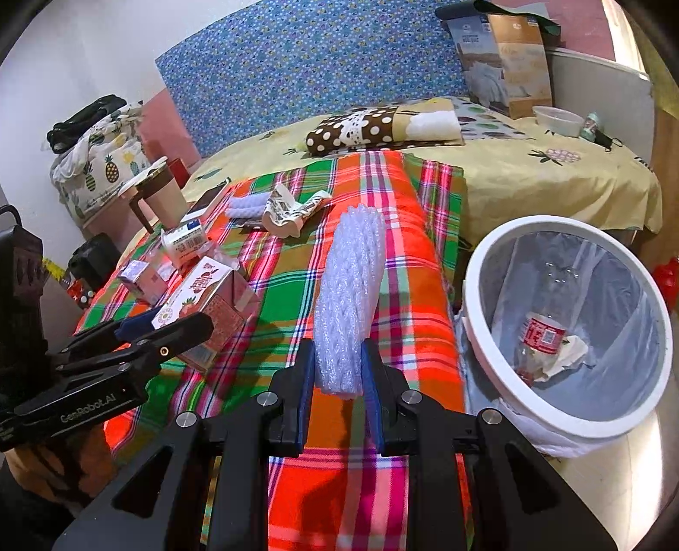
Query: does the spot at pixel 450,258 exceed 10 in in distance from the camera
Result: Yes
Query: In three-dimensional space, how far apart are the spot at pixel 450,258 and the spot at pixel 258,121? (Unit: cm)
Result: It comes to 138.4 cm.
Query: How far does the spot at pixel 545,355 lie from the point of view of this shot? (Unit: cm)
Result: 22.8 cm from the camera.
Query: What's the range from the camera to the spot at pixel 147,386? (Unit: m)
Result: Around 0.199 m.
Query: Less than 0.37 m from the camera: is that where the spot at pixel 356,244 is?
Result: Yes
